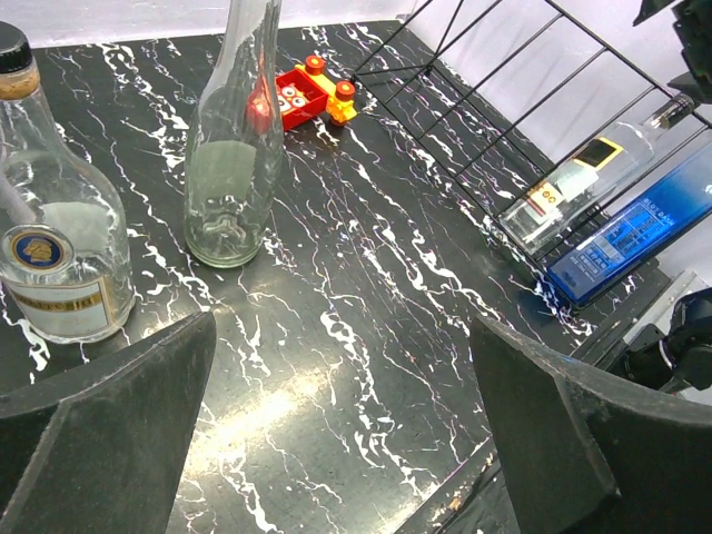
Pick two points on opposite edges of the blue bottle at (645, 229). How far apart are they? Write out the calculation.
Actual span: about 6.4 cm
Endpoints: (627, 206), (660, 249)
Span in pixels = sqrt((660 - 627)^2 + (249 - 206)^2) = 54 px
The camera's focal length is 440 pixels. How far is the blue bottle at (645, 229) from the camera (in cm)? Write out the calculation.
Depth = focal length * actual span / span in pixels = 440 * 6.4 / 54 = 52.1 cm
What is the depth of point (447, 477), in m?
0.411
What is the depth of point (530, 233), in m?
0.573
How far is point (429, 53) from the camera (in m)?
0.879
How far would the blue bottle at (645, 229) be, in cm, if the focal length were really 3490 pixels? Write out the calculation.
Depth = focal length * actual span / span in pixels = 3490 * 6.4 / 54 = 413.6 cm
